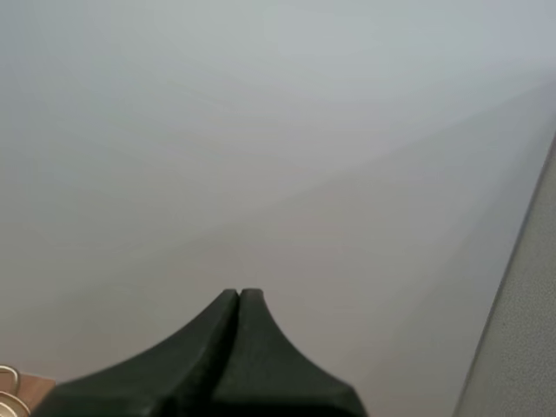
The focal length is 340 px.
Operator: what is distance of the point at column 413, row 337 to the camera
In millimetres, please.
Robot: It's roughly 542 mm from the lens.
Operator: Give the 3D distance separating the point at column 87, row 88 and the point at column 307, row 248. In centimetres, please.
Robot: Straight line: 37.2 cm.
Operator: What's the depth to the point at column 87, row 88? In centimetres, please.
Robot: I'd say 43.9 cm.
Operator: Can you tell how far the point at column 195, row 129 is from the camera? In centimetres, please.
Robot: The point at column 195, row 129 sits about 46.1 cm away.
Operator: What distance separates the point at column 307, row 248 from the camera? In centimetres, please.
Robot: Close to 50.3 cm.
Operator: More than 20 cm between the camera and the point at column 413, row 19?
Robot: Yes
